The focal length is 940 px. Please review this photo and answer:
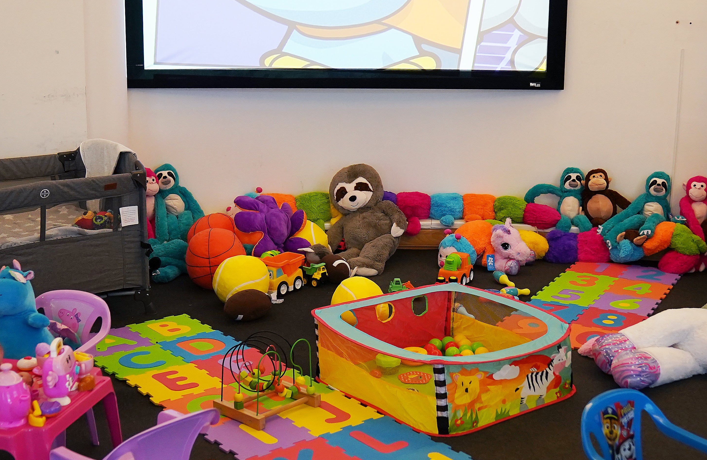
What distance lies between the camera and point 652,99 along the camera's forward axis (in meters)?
5.60

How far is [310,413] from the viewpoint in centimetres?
343

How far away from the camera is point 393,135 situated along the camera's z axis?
570cm

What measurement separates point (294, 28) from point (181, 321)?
6.37 feet

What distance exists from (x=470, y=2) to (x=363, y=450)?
3243mm

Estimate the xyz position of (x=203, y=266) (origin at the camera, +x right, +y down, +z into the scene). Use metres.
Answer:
(-0.77, 0.19, 4.96)

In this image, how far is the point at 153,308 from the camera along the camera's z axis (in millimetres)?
4696

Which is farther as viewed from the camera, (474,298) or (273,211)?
(273,211)

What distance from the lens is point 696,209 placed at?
17.6 ft

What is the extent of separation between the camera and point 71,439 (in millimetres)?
3303

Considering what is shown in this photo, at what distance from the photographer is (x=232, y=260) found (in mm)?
4704

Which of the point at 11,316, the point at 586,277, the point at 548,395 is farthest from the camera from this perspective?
the point at 586,277

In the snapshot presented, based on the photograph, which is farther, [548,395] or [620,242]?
[620,242]

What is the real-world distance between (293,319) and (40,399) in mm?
1905

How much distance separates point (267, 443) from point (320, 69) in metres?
2.86

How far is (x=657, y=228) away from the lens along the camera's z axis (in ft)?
17.2

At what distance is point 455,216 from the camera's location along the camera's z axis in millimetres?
5638

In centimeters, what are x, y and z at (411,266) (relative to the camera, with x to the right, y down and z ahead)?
(33, 21, 534)

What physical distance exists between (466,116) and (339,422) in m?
2.82

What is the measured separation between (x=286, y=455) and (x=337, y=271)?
1.99 metres

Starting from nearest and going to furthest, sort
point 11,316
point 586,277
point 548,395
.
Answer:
point 11,316 → point 548,395 → point 586,277

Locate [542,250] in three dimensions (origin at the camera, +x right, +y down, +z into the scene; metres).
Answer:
(1.10, 0.12, 5.40)
